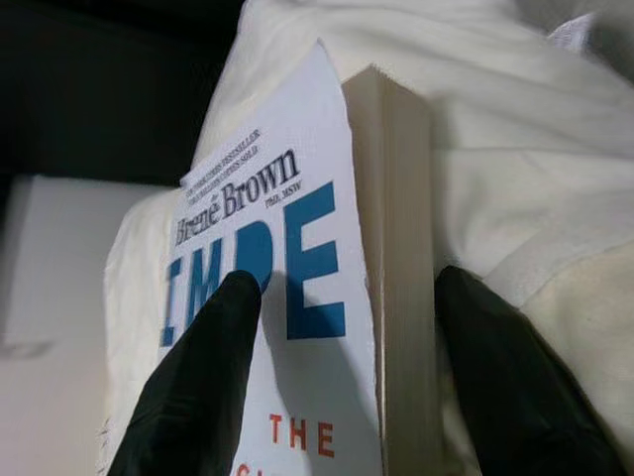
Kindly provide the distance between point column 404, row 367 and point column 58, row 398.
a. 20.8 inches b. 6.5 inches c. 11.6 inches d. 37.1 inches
d
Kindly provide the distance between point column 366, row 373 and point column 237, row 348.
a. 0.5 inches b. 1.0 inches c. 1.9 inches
b
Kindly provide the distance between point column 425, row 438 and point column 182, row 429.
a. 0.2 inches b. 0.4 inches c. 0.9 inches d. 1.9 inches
d
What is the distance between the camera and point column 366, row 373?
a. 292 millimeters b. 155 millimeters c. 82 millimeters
c
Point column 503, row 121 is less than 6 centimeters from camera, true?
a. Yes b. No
b
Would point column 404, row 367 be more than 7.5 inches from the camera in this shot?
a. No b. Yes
a
